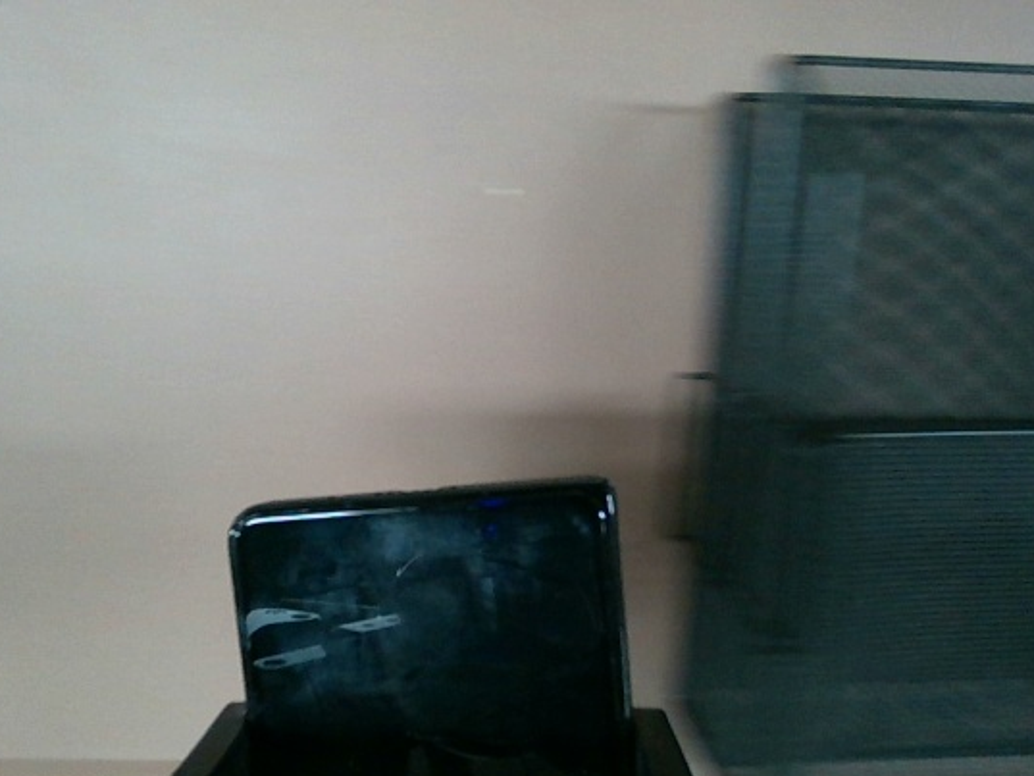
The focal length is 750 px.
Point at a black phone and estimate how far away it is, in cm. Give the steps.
Position in the image: (434, 634)
Edges: (249, 723), (627, 695)
Apparent span = √((627 - 249)² + (723 - 695)²) = 379 px
Real span ≈ 7.1 cm
Distance = focal length × real span / apparent span = 750 × 7.1 / 379 = 14.1 cm
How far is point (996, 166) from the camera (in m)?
0.371
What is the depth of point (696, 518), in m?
0.404
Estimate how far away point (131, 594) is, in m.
0.396
